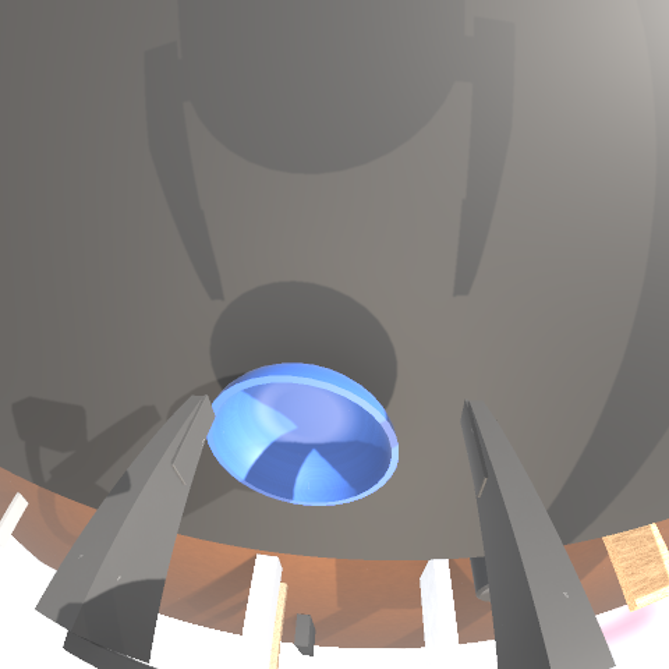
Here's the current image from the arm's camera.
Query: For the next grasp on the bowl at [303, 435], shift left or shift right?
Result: left
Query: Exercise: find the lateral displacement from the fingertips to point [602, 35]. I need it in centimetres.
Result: right 9.5 centimetres
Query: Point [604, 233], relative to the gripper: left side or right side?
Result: right
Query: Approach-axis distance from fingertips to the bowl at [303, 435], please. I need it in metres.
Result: 0.030 metres
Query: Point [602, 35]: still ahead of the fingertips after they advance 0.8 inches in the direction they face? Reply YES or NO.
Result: YES
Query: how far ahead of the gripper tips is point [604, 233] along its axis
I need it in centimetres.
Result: 3.8 centimetres
